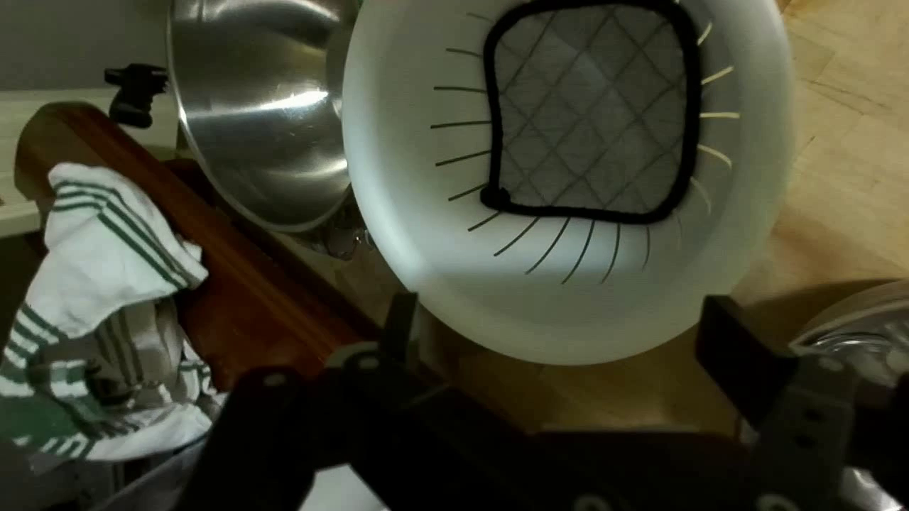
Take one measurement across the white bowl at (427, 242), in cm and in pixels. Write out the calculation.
Real size ~ 25.3 cm
Opposite edges: (351, 182), (787, 182)
Size in the image = 787 - 351 = 436 px
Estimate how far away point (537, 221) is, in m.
0.427
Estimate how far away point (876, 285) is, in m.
0.347
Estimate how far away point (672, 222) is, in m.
0.357
